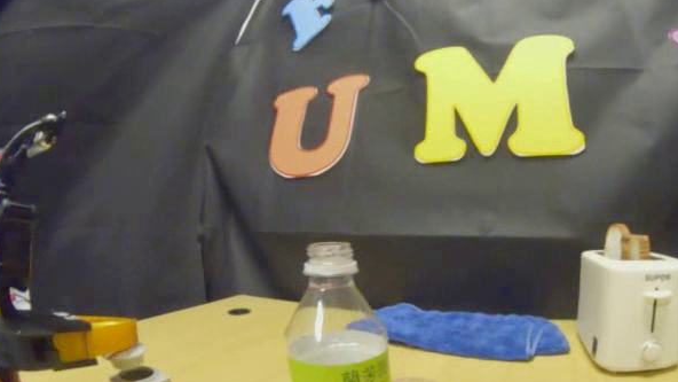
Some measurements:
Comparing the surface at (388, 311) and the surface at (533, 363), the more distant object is the surface at (388, 311).
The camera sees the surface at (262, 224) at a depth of 41.1 in.
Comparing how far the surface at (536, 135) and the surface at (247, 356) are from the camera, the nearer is the surface at (247, 356).
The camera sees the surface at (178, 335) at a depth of 26.6 in.
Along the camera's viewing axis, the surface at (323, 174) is 37.2 in out.
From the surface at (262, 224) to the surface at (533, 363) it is 32.2 in.
